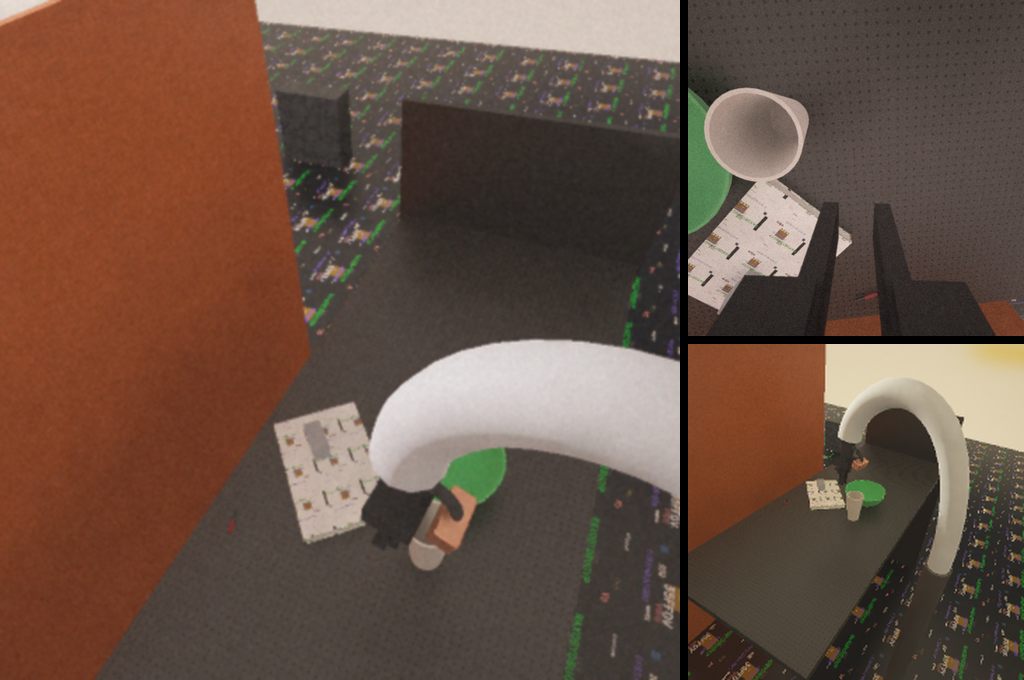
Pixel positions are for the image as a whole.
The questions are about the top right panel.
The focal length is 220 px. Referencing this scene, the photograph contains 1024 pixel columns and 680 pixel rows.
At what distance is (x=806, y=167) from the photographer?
10.64 inches

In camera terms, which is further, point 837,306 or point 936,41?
point 837,306

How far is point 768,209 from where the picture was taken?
266 mm

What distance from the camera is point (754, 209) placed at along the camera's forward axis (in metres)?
0.265

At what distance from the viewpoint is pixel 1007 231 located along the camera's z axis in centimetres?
32.8

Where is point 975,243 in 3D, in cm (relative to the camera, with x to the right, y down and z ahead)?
(18.2, 11.6, 33.1)

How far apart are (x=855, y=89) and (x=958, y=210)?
220 mm

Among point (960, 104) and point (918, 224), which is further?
point (918, 224)

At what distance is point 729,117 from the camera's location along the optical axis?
16.3 cm

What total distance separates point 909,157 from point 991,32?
0.526 ft

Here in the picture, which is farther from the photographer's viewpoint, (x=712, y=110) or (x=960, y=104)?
(x=960, y=104)

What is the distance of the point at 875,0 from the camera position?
21.6 centimetres

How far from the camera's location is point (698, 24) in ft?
0.697

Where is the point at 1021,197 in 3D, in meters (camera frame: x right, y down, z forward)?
(0.236, 0.042, 0.309)

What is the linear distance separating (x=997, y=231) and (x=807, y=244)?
28.0cm

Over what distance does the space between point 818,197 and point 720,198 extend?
11.0 cm

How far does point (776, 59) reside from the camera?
227mm
